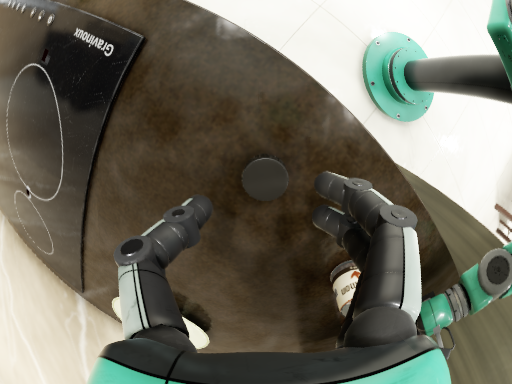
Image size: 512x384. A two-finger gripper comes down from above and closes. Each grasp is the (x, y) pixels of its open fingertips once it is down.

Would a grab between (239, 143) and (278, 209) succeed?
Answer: Yes

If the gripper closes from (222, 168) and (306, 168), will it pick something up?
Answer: Yes

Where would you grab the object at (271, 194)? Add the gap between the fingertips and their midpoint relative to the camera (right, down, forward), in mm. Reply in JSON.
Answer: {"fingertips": [[229, 176], [299, 174]], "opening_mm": 61, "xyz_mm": [8, -14, 174]}

